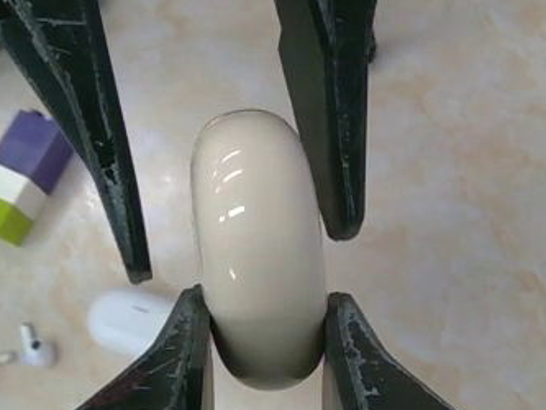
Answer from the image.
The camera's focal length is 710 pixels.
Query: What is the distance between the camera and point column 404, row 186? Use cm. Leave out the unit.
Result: 45.1
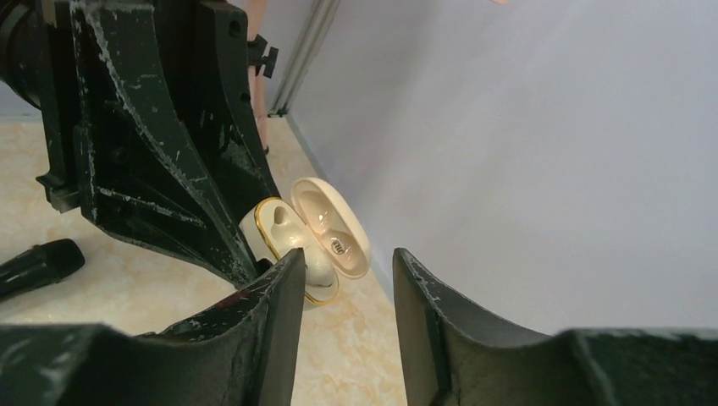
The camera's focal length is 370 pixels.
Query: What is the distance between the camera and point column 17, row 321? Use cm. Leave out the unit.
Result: 39.4
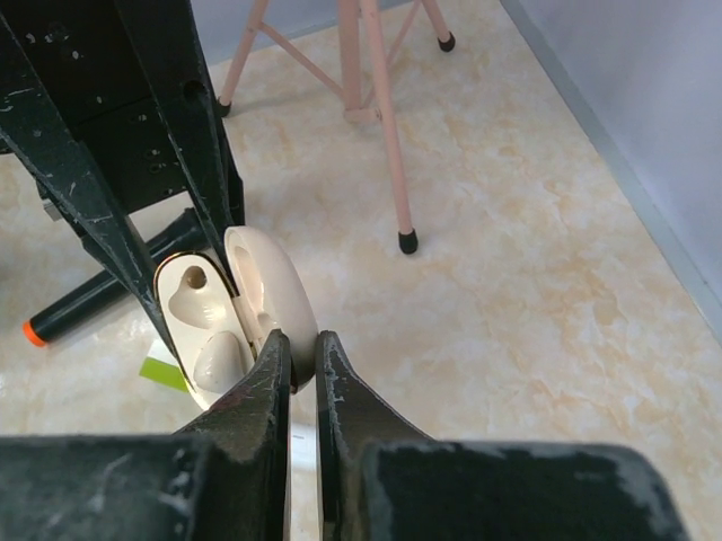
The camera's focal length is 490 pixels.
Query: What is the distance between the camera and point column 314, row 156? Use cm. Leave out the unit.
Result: 57.5
